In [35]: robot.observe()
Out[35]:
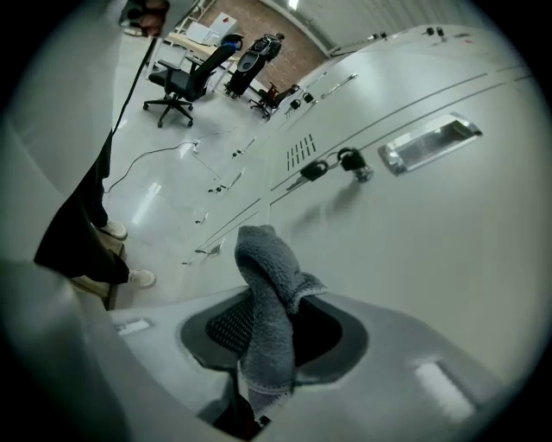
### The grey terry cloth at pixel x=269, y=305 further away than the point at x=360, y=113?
no

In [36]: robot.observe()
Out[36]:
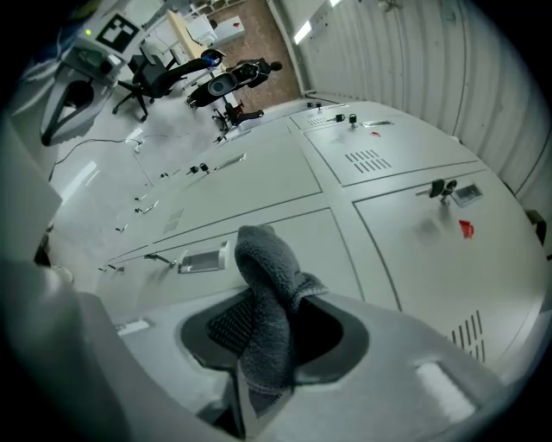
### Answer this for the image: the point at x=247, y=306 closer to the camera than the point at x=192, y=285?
yes

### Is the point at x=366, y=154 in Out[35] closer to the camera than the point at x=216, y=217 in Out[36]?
yes

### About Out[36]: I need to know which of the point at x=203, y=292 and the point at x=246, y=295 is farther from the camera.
the point at x=203, y=292

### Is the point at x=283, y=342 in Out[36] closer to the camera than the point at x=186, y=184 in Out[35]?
yes

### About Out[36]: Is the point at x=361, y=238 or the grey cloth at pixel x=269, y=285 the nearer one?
the grey cloth at pixel x=269, y=285

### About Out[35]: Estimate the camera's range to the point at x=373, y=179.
approx. 3.9 inches

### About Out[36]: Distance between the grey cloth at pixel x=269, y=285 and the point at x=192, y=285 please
approx. 5.5 inches

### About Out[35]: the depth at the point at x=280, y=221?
approx. 7.1 inches

